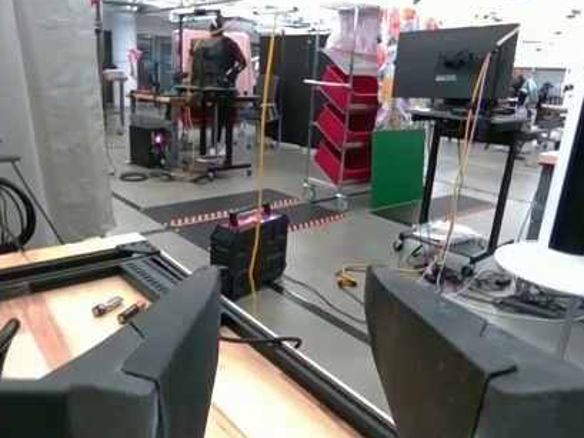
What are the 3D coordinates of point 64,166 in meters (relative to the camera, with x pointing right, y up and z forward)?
(-1.135, 0.263, 2.205)

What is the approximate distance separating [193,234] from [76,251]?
2469 millimetres

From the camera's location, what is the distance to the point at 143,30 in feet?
16.837

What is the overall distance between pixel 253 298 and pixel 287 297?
0.192 metres

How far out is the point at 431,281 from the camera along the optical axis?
9.360 ft

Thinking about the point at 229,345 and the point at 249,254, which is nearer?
the point at 229,345

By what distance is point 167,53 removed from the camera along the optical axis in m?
5.119

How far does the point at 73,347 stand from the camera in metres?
0.547

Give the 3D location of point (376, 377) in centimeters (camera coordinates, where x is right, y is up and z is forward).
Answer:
(34.0, -65.2, 196.6)

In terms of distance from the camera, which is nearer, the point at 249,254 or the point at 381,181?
the point at 249,254

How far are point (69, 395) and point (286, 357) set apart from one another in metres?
0.535

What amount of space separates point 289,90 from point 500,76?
2806mm

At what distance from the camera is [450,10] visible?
16.494ft

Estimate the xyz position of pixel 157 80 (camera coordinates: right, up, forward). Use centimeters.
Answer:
(-147.4, 151.7, 491.9)

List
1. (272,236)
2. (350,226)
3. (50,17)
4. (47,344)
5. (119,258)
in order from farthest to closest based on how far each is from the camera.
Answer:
(350,226) → (272,236) → (50,17) → (119,258) → (47,344)

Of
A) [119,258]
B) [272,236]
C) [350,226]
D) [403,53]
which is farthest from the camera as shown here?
[350,226]

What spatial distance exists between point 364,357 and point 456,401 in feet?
6.956

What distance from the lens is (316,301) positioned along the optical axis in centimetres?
250.3

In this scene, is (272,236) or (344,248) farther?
(344,248)

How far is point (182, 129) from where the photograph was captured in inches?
198.09

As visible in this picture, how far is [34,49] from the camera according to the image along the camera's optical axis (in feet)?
6.376

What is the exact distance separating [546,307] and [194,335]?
295.4cm

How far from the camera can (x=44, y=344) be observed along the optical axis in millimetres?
547
